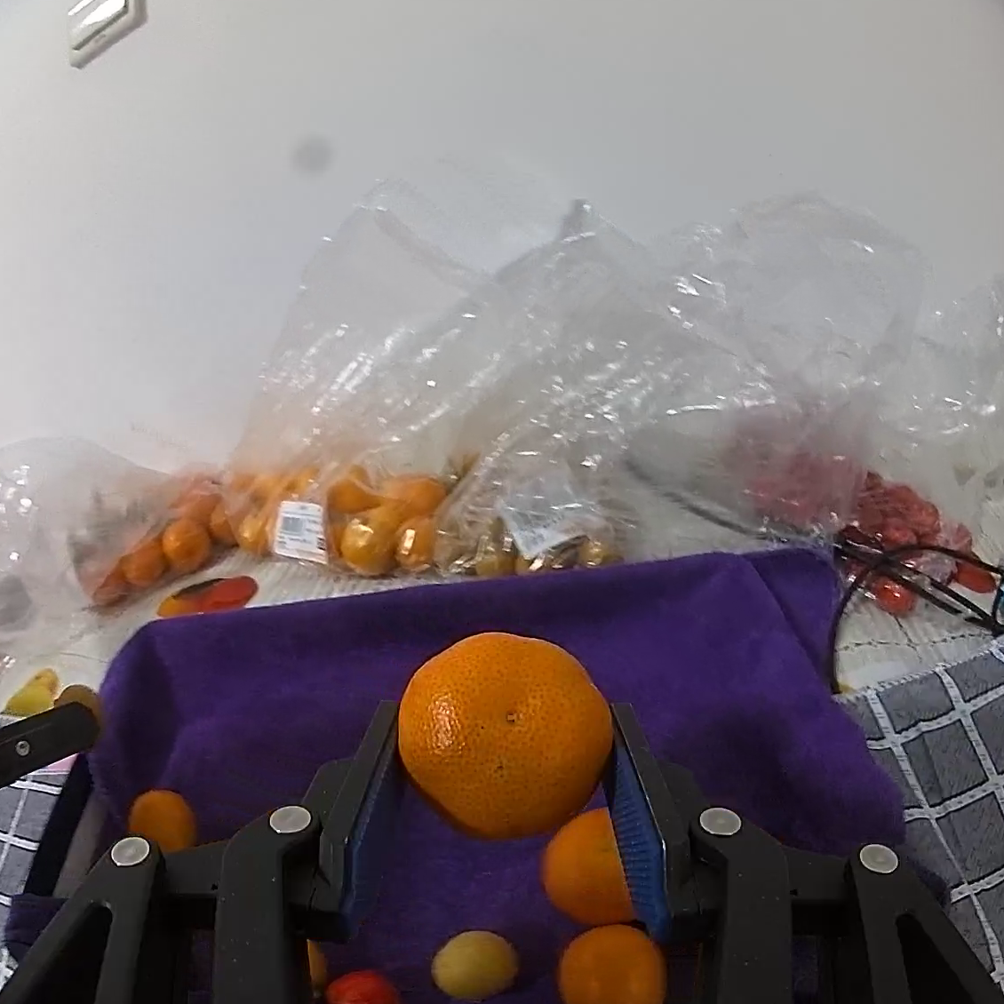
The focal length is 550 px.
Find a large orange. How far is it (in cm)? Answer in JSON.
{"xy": [506, 728], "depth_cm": 9.7}
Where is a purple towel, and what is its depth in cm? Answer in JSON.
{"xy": [220, 708], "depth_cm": 25.4}
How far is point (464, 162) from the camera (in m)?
0.28
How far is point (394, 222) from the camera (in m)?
0.23
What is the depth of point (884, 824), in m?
0.12
